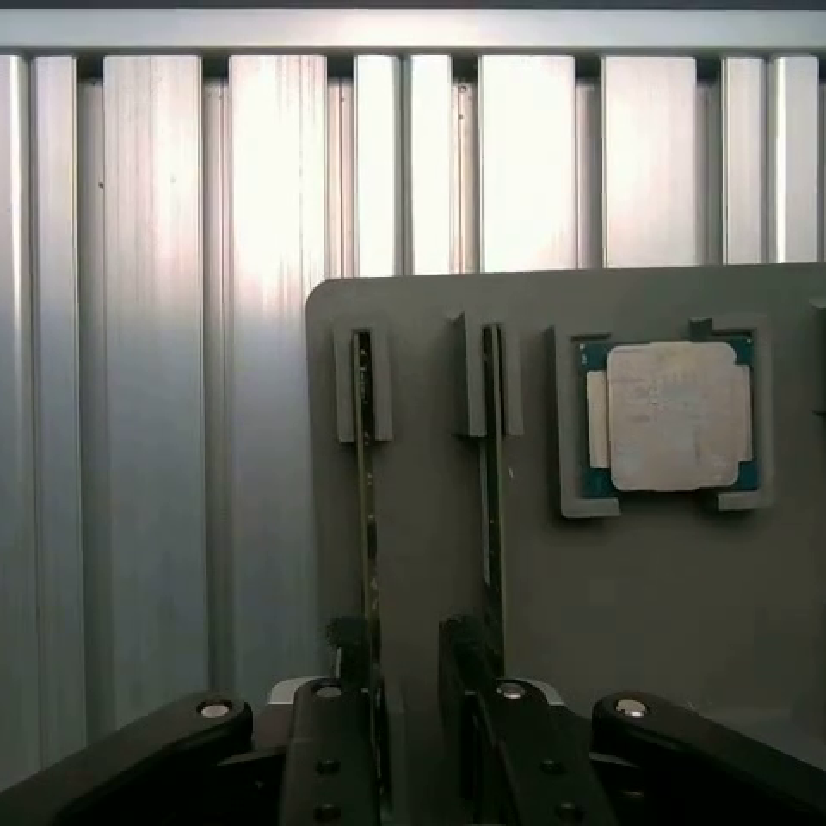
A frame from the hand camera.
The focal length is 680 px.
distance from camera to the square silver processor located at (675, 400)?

19.8 centimeters

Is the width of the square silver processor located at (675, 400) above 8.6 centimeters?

No

